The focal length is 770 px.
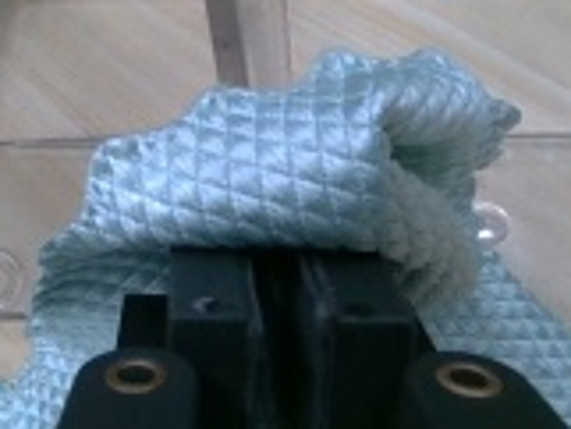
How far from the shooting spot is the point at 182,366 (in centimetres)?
7.1

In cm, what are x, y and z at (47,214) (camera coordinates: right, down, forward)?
(-5.4, 0.0, 16.9)

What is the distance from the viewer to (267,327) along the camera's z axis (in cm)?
9.3

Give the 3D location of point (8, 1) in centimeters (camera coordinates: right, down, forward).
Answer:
(-7.9, -6.1, 20.9)

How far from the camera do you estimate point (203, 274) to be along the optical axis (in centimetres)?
8.5

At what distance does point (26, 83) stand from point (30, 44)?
1.4 centimetres

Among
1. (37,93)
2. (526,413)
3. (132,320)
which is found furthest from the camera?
(37,93)

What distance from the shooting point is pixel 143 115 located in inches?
7.23

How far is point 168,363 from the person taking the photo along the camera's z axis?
71mm

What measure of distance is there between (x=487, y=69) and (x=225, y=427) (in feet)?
0.434

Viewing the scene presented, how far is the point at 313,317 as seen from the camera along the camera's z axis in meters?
0.078

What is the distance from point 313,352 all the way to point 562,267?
0.307 feet

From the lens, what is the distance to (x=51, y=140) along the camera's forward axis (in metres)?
0.181

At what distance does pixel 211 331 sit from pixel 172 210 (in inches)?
0.77

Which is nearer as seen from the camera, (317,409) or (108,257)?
(317,409)

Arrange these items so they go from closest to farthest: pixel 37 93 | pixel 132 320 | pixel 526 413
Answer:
pixel 526 413 → pixel 132 320 → pixel 37 93

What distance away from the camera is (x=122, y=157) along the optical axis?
93 mm

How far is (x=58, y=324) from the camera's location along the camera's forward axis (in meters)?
0.110

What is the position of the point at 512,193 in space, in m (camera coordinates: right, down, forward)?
(0.046, -0.004, 0.167)

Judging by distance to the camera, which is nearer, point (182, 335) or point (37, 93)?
point (182, 335)

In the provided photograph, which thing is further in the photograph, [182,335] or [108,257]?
[108,257]

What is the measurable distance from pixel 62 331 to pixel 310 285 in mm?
45
